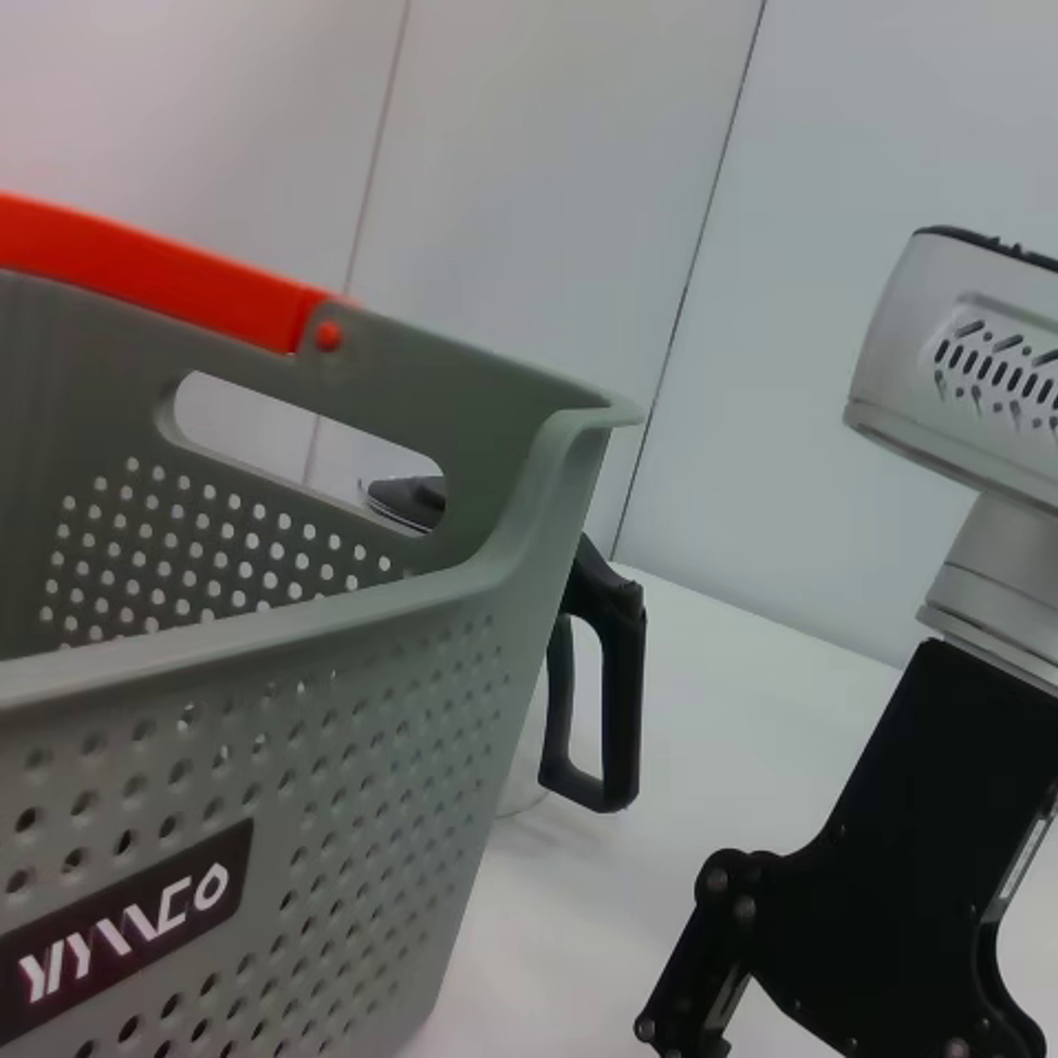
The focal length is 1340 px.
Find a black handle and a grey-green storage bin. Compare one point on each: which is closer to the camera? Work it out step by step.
Black handle: pixel (600, 596), depth ~ 50.0 cm
Grey-green storage bin: pixel (267, 684), depth ~ 24.3 cm
Compare the depths: 24.3 < 50.0
Closer to the camera: grey-green storage bin
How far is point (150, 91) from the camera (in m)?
0.497
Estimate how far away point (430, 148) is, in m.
0.656
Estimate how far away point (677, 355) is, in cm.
95.5
